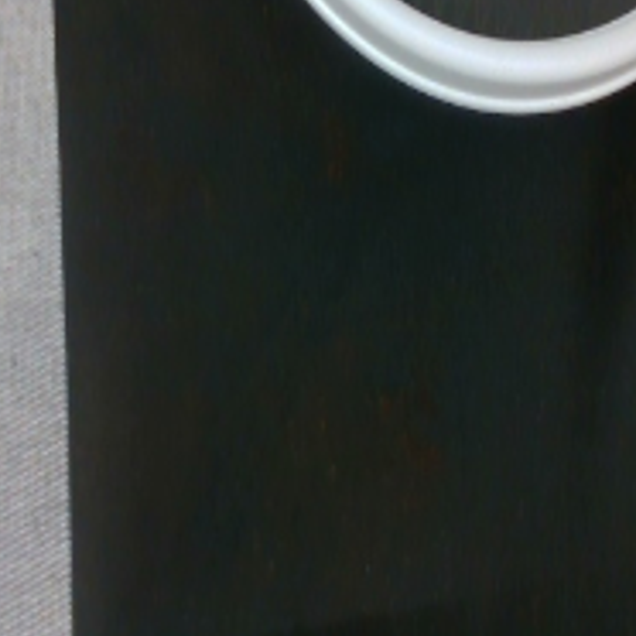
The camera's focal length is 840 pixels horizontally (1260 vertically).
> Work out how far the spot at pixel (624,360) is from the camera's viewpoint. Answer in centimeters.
38.6 cm
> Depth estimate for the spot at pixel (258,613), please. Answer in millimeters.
363 mm
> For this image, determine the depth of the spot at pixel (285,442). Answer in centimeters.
37.2 cm
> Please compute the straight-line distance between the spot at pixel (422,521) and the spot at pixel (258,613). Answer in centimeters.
7.7 cm
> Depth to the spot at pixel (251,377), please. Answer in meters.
0.374 m
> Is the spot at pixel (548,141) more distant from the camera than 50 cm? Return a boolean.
False
